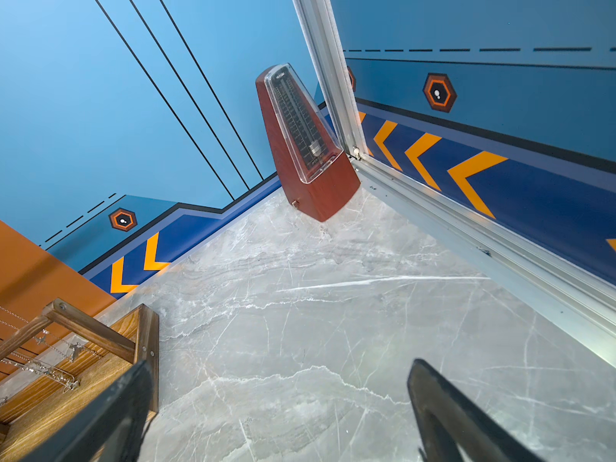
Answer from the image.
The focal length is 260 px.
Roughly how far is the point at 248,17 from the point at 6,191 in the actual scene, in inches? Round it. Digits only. 18
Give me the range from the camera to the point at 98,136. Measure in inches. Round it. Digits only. 15
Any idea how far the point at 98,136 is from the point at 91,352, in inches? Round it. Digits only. 13
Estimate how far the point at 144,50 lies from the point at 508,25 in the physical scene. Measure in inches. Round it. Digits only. 17
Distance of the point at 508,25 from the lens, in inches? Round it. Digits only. 8
